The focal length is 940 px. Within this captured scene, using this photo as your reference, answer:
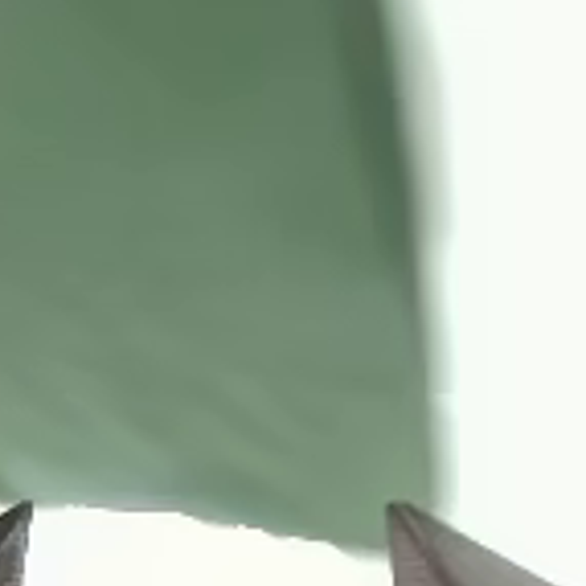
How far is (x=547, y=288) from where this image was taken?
0.206 meters

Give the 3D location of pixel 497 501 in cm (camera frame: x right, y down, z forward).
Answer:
(5.0, 5.1, 23.4)

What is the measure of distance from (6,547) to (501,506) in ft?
0.406

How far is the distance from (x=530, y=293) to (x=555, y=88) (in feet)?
0.144

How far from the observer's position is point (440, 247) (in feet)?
0.694

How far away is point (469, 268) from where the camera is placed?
0.211m

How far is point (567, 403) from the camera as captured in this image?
215 mm

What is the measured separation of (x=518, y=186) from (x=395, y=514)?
0.071m

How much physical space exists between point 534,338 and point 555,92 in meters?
0.054

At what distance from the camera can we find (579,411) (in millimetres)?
214

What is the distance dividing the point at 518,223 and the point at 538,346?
0.029 m

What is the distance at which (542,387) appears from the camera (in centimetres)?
21.6

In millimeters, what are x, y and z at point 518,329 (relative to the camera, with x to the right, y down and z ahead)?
(49, 8, 213)

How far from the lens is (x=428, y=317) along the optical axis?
220mm

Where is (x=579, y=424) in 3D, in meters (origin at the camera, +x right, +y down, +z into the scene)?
(0.064, 0.029, 0.216)

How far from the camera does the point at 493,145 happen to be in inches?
7.76

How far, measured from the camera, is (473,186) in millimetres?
203
